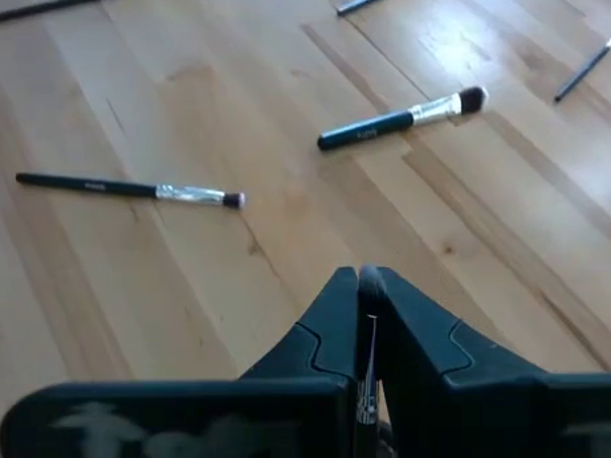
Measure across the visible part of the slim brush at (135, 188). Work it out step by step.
Physical span: about 13.8 cm
Edge pixels: (16, 175), (244, 201)
Span in pixels = sqrt((244 - 16)^2 + (201 - 175)^2) = 229 px
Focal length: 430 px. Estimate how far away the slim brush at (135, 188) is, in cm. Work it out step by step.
Depth = focal length * physical span / span in pixels = 430 * 13.8 / 229 = 25.9 cm
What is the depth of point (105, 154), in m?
0.28
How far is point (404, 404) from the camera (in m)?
0.08
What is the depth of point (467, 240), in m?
0.28
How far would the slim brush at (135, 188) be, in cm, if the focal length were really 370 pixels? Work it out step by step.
Depth = focal length * physical span / span in pixels = 370 * 13.8 / 229 = 22.3 cm
